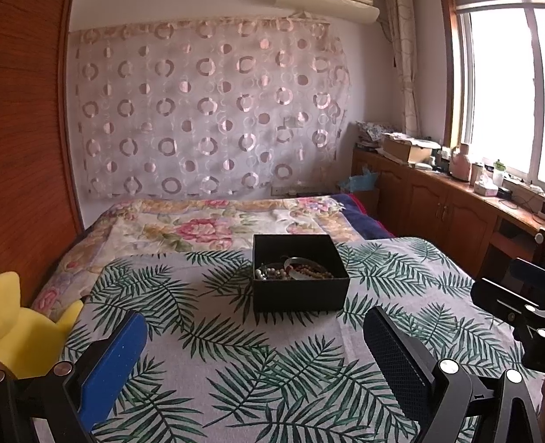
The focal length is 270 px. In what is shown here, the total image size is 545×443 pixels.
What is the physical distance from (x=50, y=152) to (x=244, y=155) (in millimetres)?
1501

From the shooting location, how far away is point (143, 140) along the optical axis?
1.89 meters

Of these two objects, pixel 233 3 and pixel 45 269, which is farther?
pixel 233 3

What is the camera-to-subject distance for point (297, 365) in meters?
0.27

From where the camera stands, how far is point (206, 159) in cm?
207.9

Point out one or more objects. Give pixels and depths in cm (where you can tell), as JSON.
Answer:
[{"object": "bed", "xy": [256, 419], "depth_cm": 20.7}, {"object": "bangle", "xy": [294, 272]}]

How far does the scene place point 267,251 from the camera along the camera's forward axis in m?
0.44

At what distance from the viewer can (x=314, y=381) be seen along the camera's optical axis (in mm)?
252

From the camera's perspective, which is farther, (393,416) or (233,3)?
(233,3)

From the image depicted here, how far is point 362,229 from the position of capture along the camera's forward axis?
1278 mm

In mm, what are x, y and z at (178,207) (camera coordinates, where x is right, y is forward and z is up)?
(-516, 1430, 81)

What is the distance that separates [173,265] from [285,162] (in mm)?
1907

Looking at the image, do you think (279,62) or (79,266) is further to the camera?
(279,62)

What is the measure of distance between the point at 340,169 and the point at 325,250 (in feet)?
6.80

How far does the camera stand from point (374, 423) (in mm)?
197

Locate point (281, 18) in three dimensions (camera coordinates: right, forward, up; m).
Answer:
(0.098, 1.753, 1.656)

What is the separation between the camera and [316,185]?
2.35 meters

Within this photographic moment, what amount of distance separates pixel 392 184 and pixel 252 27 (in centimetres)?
163.0
